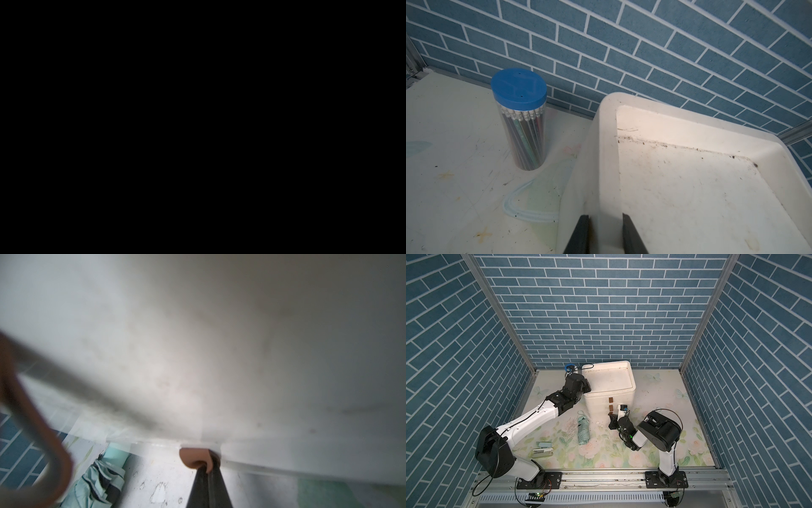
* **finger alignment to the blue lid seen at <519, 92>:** Left by 114 mm / up by 51 mm
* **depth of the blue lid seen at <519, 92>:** 190 mm
